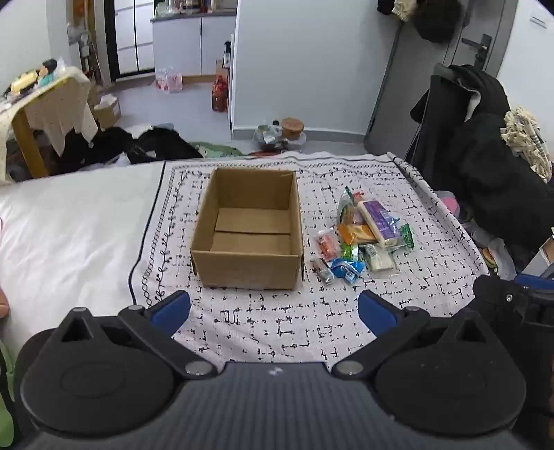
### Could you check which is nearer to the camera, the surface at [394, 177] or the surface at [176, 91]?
the surface at [394, 177]

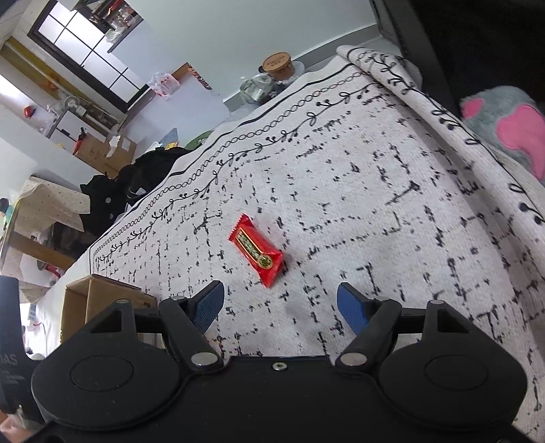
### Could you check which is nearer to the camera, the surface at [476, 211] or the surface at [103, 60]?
the surface at [476, 211]

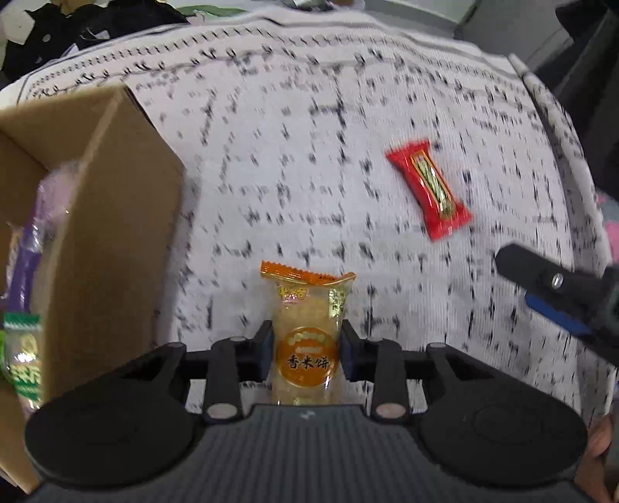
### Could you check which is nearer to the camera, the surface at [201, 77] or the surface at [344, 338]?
the surface at [344, 338]

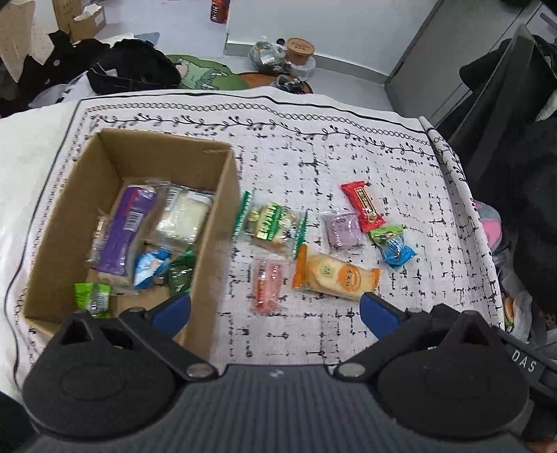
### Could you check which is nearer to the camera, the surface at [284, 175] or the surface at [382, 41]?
the surface at [284, 175]

